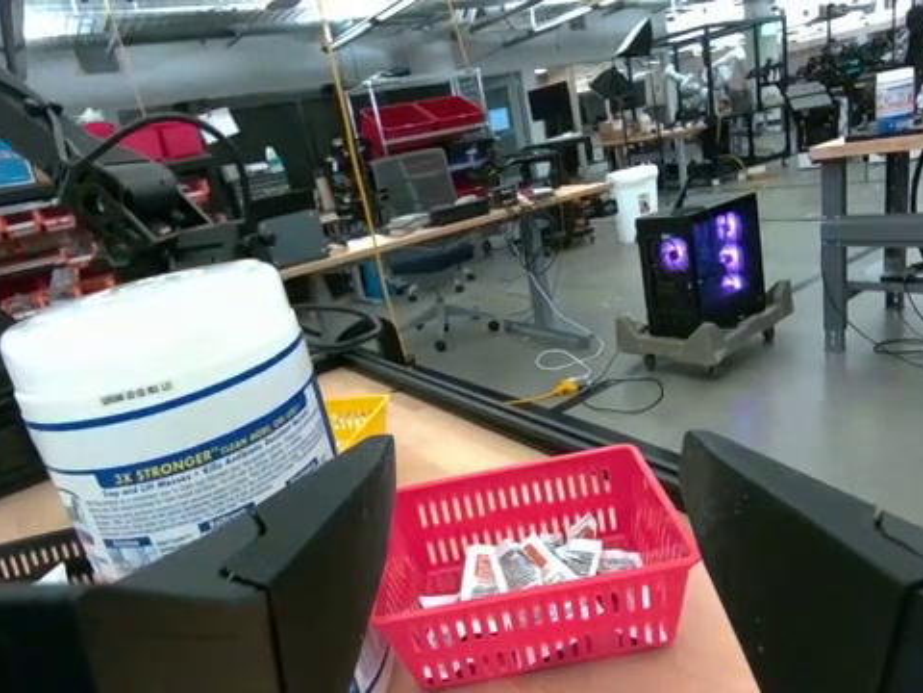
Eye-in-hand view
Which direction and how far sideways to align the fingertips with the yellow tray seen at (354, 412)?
11.3 centimeters to the left or so.
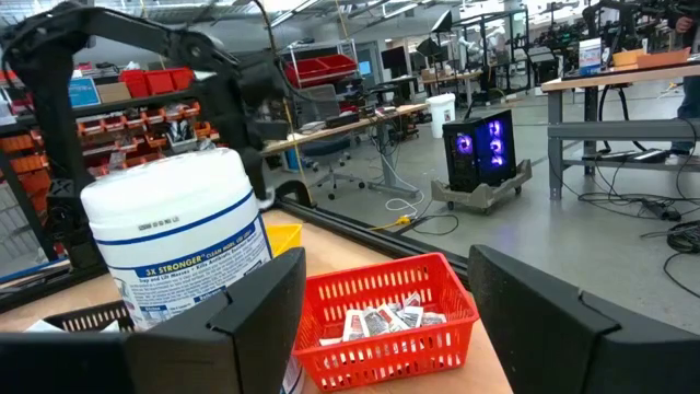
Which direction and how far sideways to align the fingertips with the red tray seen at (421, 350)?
4.6 centimeters to the right or so.
